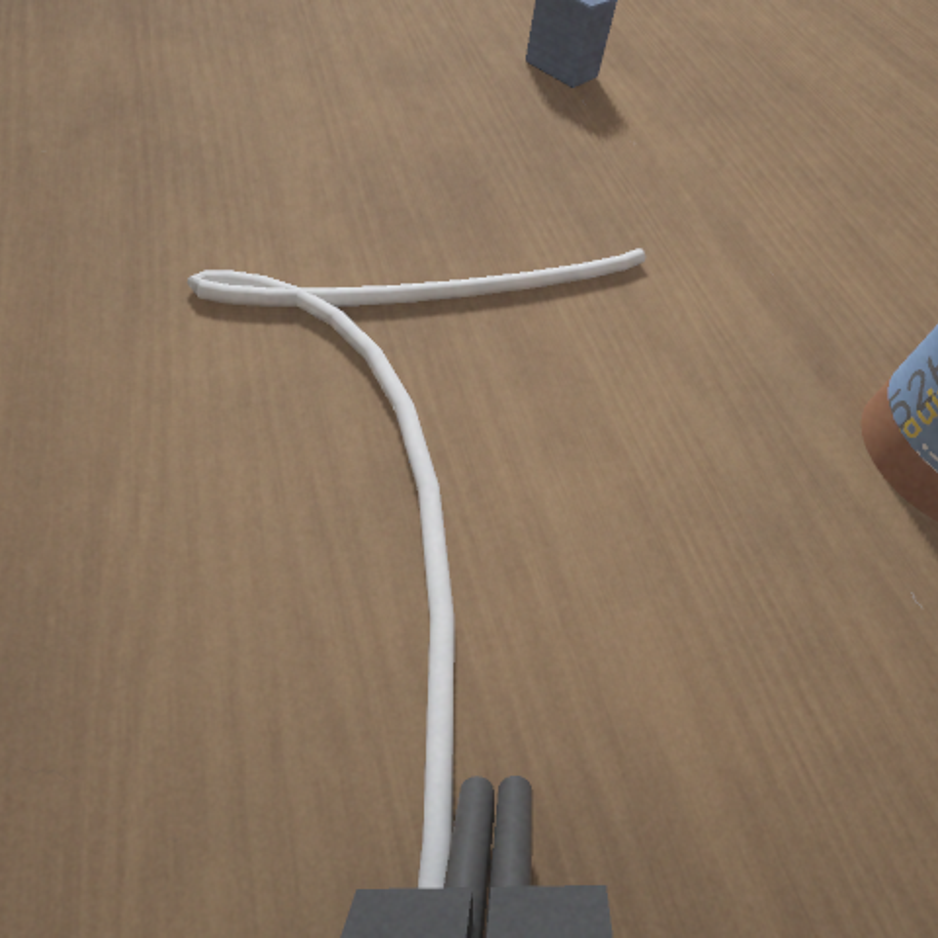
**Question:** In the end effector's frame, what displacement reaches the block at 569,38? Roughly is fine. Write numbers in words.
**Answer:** Right: two centimetres; up: twenty-three centimetres; forward: twenty-three centimetres

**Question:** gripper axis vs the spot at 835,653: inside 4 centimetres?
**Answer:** Nope

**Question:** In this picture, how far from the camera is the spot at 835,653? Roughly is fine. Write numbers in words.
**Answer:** Seventeen centimetres

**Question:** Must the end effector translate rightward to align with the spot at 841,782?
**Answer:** Yep

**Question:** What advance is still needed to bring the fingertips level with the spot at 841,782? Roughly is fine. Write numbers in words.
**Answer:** Two centimetres

